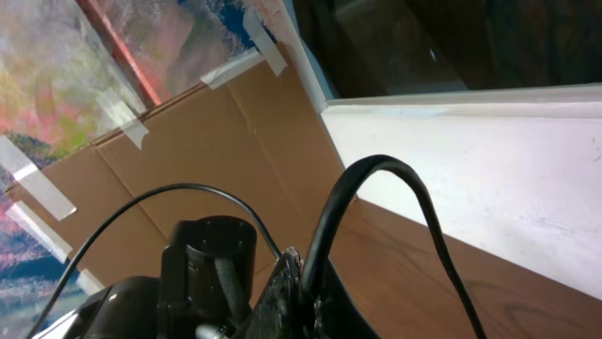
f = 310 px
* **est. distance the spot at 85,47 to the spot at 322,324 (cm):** 93
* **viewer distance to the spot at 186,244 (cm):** 23
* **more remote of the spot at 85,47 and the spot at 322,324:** spot at 85,47
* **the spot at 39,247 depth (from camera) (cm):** 77
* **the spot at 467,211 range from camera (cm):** 68
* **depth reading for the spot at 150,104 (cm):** 82
